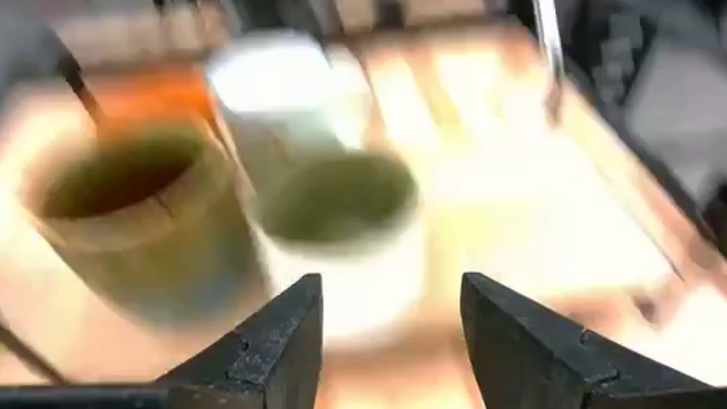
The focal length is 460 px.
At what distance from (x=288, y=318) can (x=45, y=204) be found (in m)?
0.220

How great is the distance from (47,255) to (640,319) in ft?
1.716

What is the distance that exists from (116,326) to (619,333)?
0.357 metres

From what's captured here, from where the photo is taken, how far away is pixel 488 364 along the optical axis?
89mm

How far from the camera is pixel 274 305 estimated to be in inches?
3.34

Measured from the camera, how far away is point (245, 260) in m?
0.275

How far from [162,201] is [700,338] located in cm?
37.4

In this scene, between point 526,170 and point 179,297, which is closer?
point 179,297

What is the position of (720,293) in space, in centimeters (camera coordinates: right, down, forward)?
(26.1, 6.5, 33.5)

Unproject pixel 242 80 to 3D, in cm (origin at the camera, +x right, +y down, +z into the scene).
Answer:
(-8.8, -8.9, 32.8)

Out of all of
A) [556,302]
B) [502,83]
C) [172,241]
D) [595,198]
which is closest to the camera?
[172,241]

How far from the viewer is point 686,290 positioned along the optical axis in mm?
340

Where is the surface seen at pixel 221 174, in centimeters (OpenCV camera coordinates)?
(-7.7, -1.6, 24.5)

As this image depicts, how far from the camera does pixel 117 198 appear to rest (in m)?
0.269

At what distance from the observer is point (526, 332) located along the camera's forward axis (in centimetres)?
7.4

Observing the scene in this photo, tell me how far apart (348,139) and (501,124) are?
24.1 centimetres

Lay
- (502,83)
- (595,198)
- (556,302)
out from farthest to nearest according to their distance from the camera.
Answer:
1. (502,83)
2. (595,198)
3. (556,302)

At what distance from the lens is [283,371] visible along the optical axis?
6.6 cm

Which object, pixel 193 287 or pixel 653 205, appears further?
pixel 653 205

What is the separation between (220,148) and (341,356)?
16.6 centimetres

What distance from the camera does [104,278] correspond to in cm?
21.1

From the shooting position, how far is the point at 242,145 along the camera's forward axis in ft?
0.945

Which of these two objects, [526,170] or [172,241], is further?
[526,170]
